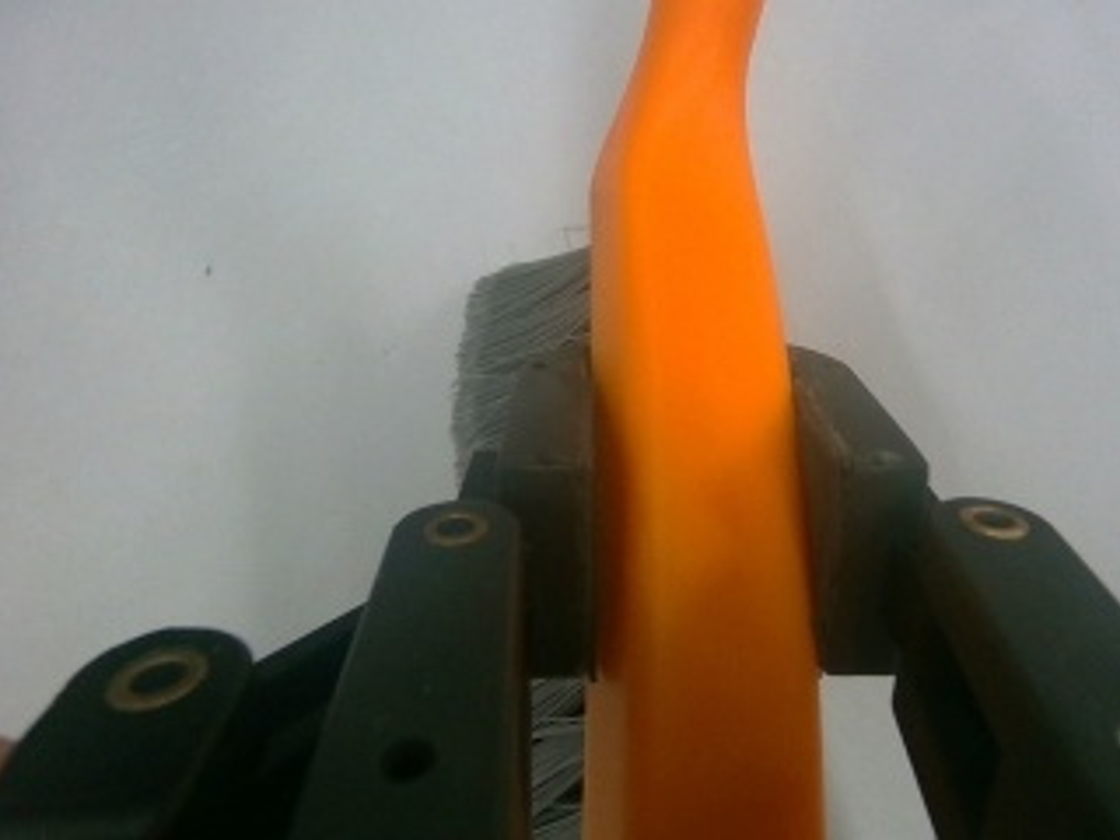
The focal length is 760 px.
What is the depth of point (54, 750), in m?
0.052
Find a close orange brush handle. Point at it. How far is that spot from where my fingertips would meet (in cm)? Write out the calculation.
Where the fingertips would meet: at (682, 464), depth ~ 11.2 cm
Close orange brush handle: at (701, 698), depth ~ 7.6 cm
Forward = object depth - fingertip depth = 7.6 - 11.2 = -3.6 cm
Right of the fingertips ~ -0.1 cm
Down from the fingertips ~ 2.1 cm
Distance = sqrt(forward**2 + right**2 + down**2) = sqrt((-3.6)**2 + (-0.1)**2 + 2.1**2) = 4.2 cm
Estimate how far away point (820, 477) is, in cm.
8.1
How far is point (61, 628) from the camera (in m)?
0.140
